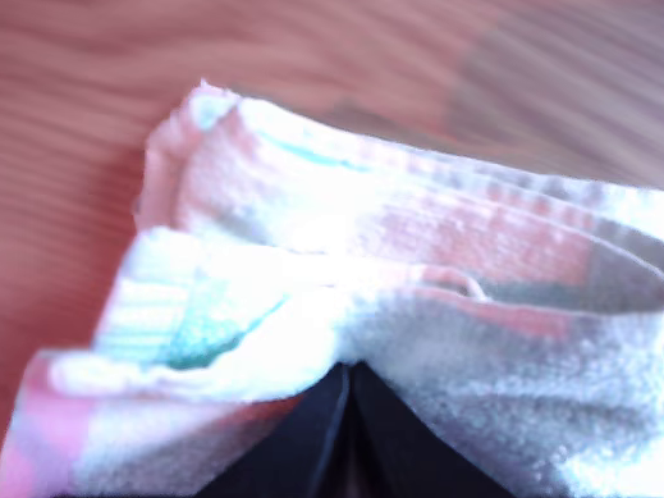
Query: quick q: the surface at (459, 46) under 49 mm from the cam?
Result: no
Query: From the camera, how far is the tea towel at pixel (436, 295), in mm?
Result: 115 mm
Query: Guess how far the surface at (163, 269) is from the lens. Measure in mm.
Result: 118 mm
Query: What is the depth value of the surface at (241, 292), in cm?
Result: 11.7 cm
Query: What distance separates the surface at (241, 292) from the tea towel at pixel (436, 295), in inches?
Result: 1.6 in
